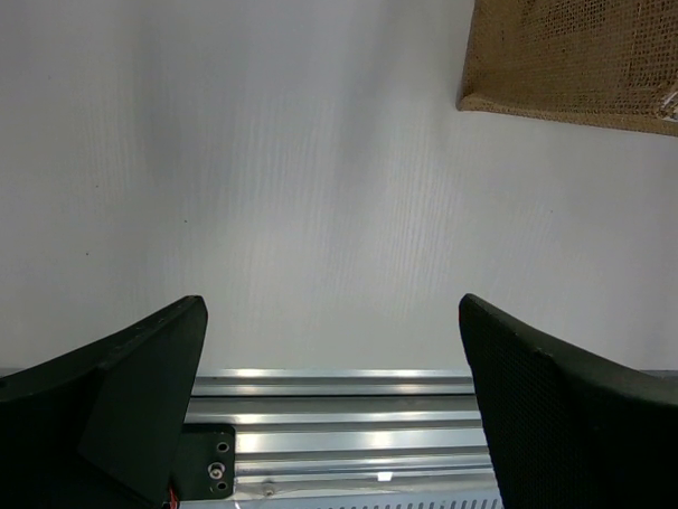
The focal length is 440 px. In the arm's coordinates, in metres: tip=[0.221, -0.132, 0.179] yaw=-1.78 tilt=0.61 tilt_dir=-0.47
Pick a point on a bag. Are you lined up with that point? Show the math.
Bag: pixel (582, 53)
Going straight down, the gripper lands at: (289, 212)
Offset right in the picture ≈ 0.126 m
Offset up in the picture ≈ 0.090 m
Picture right, in the arm's axes = (cos(yaw), sin(yaw)) = (cos(-1.78), sin(-1.78)) = (-0.208, -0.978)
Picture up, in the arm's axes = (-sin(yaw), cos(yaw)) = (0.978, -0.208)
Move = offset right × picture right + offset up × picture up = 0.126 × (-0.208, -0.978) + 0.090 × (0.978, -0.208) = (0.062, -0.142) m
Goal = tip + move = (0.221, -0.132) + (0.062, -0.142) = (0.283, -0.274) m
Distance to move = √(0.062² + (-0.142)²) = 0.155 m
Lined up (within 0.02 m)? 0.155 ≥ 0.02, so no
